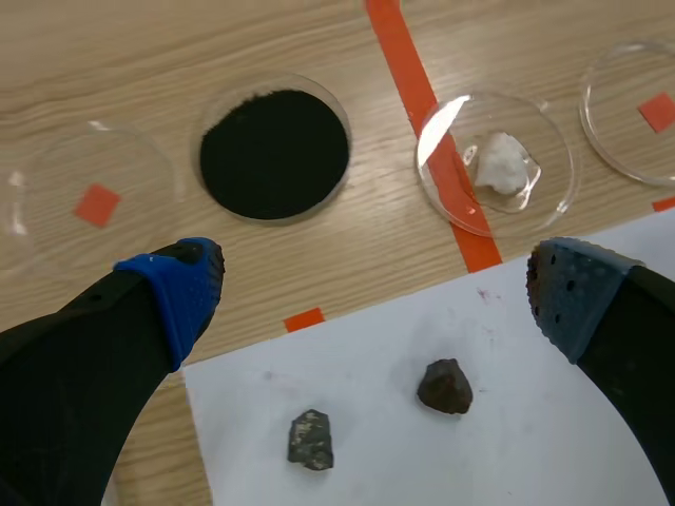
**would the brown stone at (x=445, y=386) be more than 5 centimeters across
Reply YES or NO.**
NO

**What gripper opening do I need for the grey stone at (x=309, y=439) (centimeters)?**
~2.0 centimeters

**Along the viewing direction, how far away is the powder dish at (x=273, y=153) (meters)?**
~0.234 meters

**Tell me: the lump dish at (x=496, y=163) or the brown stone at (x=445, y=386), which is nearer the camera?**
the brown stone

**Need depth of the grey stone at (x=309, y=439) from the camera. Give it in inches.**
~7.4 inches

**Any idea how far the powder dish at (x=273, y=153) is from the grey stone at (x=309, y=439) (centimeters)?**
~15.1 centimeters

